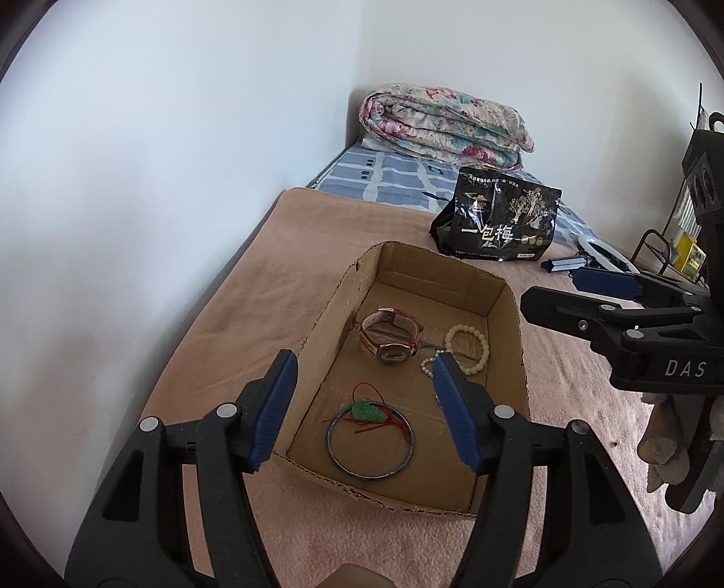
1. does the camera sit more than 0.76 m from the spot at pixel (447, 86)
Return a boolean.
True
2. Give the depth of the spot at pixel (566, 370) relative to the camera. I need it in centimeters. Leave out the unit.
27.4
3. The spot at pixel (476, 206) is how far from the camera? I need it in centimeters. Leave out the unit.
39.6
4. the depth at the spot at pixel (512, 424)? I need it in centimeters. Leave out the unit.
6.6
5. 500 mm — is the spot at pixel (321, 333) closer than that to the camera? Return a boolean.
True
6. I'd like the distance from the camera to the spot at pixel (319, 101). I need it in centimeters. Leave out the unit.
58.5
